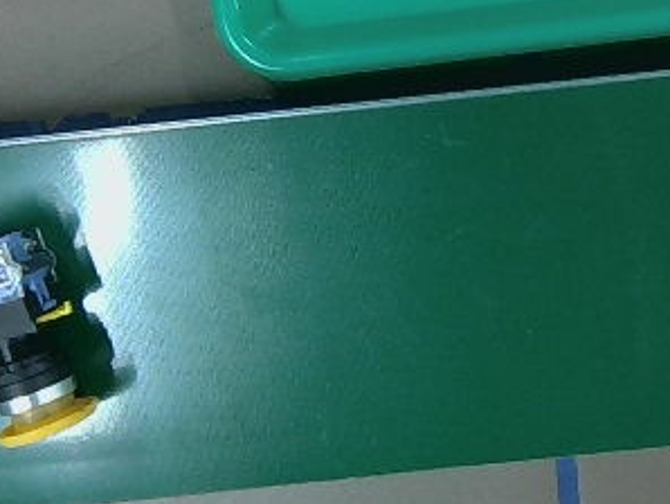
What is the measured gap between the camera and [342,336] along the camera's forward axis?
1.391ft

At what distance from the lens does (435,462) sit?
43.0cm

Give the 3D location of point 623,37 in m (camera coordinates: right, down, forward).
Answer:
(0.119, -0.089, 0.420)

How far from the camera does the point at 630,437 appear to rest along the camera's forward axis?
413 millimetres

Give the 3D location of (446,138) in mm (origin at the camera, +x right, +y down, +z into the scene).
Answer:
(42, -43, 398)

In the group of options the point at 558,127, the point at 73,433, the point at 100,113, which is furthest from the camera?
the point at 100,113

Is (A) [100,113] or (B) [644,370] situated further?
(A) [100,113]

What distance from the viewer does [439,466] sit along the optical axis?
429 millimetres

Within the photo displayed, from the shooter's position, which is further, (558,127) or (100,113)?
(100,113)

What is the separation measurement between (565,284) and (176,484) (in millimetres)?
180

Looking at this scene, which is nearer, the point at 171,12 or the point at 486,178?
the point at 486,178

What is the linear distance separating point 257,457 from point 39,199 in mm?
134

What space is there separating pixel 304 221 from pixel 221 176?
0.036m

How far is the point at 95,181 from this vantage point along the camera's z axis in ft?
1.391

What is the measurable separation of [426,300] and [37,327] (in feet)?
0.500

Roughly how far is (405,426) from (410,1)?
18.2cm

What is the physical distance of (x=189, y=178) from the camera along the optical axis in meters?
0.418

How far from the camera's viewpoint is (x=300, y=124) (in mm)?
406

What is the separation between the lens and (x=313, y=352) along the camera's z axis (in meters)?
0.428

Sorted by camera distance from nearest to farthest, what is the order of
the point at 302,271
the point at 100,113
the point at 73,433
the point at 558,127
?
1. the point at 558,127
2. the point at 302,271
3. the point at 73,433
4. the point at 100,113

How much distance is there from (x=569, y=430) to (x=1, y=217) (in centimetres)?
24.0

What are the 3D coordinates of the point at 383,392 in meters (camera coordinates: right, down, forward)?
(0.020, 0.056, 0.427)

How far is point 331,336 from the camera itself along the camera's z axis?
1.394 feet
